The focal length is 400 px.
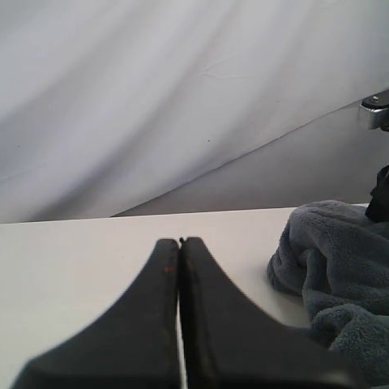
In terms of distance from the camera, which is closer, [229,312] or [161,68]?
[229,312]

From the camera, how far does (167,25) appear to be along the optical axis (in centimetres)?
60.6

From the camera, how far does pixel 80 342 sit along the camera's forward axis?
64 mm

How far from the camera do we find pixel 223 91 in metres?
0.68

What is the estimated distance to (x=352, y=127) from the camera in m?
0.78

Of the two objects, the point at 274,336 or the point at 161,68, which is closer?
the point at 274,336

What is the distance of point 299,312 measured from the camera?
0.40 meters

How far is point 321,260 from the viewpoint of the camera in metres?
0.35

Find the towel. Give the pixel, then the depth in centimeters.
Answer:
(363,274), 31.6 centimeters

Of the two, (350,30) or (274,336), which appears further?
(350,30)

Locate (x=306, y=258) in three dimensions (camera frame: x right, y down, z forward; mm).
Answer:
(100, 57, 368)

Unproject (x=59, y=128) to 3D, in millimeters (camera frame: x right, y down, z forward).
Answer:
(-222, -108, 643)

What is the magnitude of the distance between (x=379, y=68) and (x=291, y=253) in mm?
498

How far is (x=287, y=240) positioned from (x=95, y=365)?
359 mm

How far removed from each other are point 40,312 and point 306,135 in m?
0.57

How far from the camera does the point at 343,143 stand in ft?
2.61

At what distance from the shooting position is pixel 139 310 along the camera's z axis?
0.08m

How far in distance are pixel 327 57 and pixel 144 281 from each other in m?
0.70
